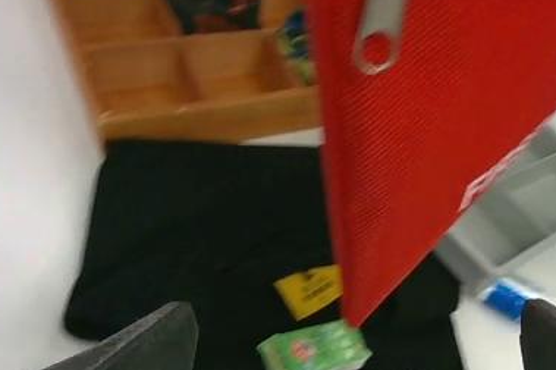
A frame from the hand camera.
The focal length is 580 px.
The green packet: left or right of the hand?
left

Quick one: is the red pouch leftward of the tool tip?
no

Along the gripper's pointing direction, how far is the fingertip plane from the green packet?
approx. 3.9 inches

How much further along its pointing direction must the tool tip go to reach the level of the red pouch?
approx. 1.3 inches

